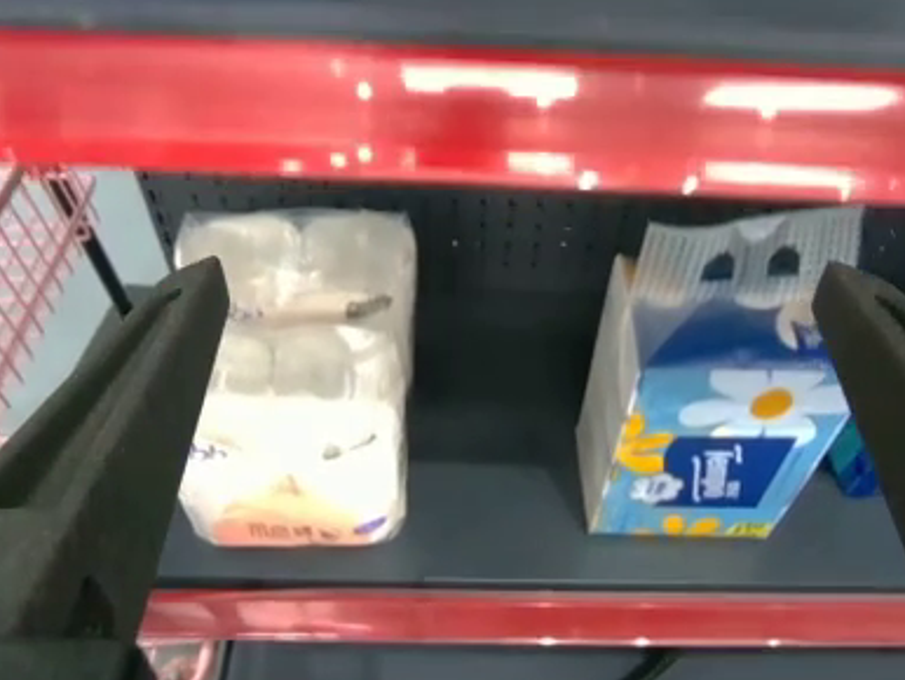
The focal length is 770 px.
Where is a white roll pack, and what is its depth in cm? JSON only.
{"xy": [298, 369], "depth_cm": 46.9}
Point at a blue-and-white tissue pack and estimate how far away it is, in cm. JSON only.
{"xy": [720, 397], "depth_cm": 43.7}
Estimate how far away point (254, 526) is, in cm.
52.3
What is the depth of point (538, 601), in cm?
53.8
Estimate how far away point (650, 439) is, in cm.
46.4
